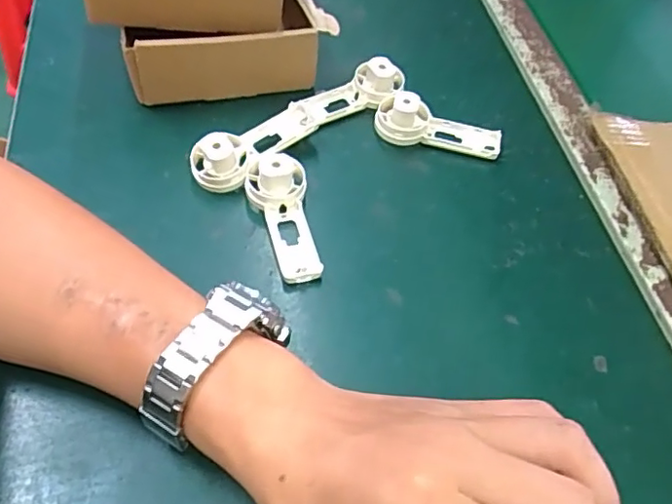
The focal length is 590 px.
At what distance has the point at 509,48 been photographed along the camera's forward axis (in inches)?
20.77

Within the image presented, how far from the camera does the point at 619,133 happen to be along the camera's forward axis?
1.488 feet

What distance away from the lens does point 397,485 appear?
205 mm

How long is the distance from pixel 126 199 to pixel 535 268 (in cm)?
27.2

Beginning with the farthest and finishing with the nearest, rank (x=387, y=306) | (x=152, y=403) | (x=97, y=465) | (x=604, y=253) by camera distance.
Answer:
(x=604, y=253)
(x=387, y=306)
(x=97, y=465)
(x=152, y=403)

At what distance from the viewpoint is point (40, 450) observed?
0.947ft

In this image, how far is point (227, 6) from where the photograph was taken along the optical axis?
0.39 m

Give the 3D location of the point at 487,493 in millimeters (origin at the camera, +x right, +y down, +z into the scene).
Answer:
(53, 85, 206)

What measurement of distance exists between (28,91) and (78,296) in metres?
0.23

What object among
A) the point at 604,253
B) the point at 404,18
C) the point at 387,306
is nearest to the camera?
the point at 387,306

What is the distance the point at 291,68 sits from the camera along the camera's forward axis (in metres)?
0.43

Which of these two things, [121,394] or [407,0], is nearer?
[121,394]

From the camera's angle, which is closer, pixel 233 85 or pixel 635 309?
pixel 635 309

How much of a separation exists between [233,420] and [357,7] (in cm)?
40.9

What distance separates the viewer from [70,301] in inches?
10.73

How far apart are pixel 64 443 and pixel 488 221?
0.946 feet

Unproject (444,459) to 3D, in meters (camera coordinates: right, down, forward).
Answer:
(0.040, 0.076, 0.215)

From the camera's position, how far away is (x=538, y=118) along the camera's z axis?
18.61 inches

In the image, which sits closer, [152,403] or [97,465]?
[152,403]

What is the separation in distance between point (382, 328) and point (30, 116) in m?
0.29

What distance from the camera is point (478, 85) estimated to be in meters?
0.49

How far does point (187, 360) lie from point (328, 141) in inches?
8.66

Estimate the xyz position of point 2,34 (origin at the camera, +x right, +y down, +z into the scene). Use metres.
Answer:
(-0.744, -0.484, 1.312)
